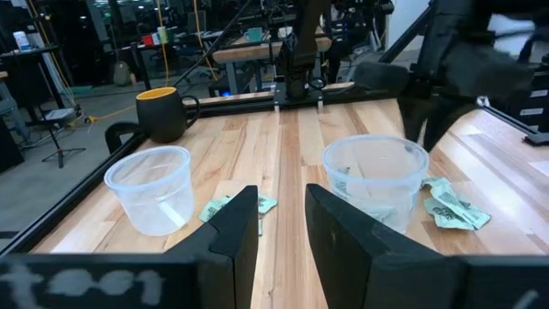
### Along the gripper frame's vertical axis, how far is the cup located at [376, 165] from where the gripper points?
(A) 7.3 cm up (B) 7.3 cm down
(B)

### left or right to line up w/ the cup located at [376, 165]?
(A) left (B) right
(B)

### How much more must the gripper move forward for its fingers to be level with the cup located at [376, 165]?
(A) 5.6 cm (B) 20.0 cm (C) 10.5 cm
(B)

